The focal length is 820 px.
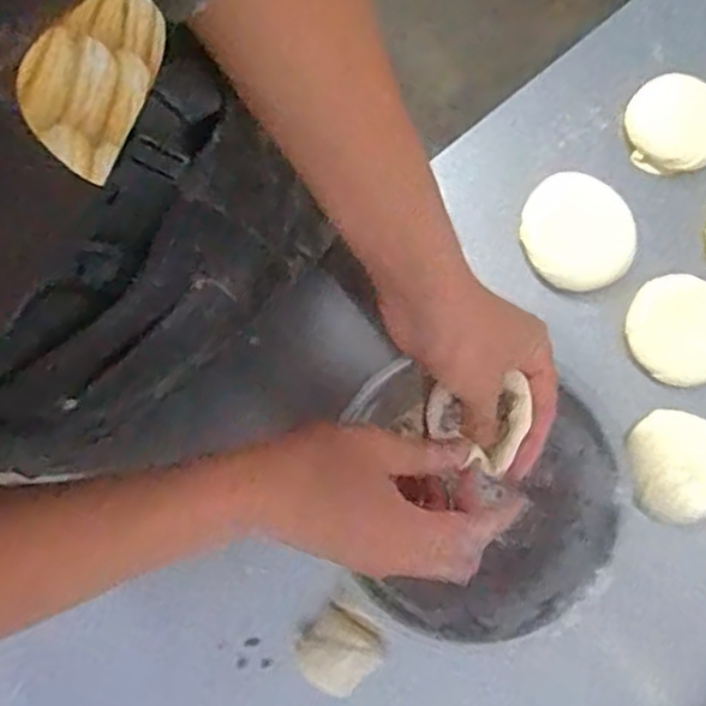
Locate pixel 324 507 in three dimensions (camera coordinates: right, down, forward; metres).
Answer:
(-0.015, 0.085, 0.462)

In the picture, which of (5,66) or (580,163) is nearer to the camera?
(5,66)

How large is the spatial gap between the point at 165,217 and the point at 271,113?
0.078 meters

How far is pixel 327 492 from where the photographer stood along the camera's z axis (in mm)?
463

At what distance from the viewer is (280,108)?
0.417 meters

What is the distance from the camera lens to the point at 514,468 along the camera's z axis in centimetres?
51.1

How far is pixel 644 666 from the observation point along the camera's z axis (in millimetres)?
630

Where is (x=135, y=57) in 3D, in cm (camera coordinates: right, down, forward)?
(-8.8, -12.0, 33.1)

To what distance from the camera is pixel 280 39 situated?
1.273ft

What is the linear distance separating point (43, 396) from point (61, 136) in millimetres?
184

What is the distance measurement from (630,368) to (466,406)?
210 millimetres

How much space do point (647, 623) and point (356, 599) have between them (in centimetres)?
22.7

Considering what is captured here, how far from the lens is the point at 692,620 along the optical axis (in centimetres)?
63.1

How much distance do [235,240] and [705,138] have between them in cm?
41.9

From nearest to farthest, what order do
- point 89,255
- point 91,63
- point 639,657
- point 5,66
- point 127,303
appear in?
point 5,66
point 91,63
point 89,255
point 127,303
point 639,657

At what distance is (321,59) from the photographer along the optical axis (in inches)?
15.51

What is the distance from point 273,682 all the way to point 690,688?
31.6 cm

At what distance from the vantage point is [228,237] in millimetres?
468

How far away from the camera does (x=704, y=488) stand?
61.8cm

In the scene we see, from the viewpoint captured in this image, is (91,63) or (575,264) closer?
(91,63)

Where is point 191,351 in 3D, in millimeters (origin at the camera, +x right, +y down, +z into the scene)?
(-101, -2, 526)

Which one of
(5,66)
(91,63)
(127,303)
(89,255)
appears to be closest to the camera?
(5,66)

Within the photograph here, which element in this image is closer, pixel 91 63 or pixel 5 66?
pixel 5 66
